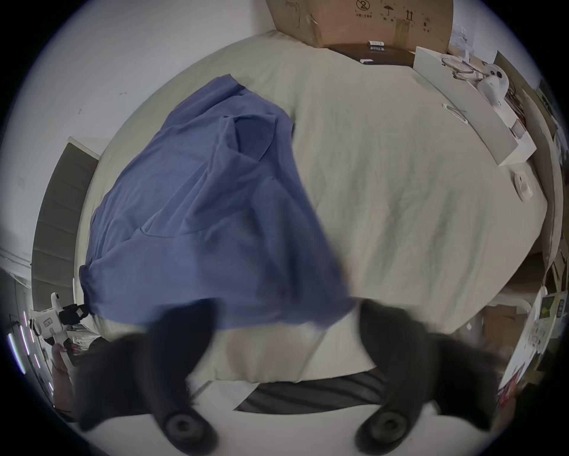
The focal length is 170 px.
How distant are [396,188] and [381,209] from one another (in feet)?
0.097

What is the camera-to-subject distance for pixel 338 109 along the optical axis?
0.177 m

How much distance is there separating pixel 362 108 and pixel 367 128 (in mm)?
42

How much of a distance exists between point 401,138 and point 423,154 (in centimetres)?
3.2

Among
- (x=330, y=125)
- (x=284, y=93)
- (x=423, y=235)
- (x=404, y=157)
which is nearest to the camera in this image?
(x=423, y=235)

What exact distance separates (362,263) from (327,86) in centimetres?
25.9

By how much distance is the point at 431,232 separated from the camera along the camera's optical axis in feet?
0.387

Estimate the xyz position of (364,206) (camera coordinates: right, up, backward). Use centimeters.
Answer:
(7.3, 2.0, -14.1)

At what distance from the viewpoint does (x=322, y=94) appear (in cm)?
19.2

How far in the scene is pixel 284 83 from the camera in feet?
0.723

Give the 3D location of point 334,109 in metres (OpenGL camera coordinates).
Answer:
(0.065, 0.156, -0.179)

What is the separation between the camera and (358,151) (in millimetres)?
155

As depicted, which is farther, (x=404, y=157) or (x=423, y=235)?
(x=404, y=157)

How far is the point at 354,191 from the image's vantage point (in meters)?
0.147

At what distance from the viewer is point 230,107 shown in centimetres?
24.0

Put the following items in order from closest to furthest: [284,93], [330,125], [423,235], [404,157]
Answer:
1. [423,235]
2. [404,157]
3. [330,125]
4. [284,93]

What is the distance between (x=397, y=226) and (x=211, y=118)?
331 millimetres

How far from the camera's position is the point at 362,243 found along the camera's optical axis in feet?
0.446

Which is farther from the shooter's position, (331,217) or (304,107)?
(304,107)

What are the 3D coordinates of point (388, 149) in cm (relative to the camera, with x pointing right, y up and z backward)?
(11.3, 8.6, -14.8)

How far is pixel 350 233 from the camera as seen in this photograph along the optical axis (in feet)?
0.464

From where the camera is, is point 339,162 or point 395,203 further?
point 339,162

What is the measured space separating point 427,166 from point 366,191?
0.287 ft
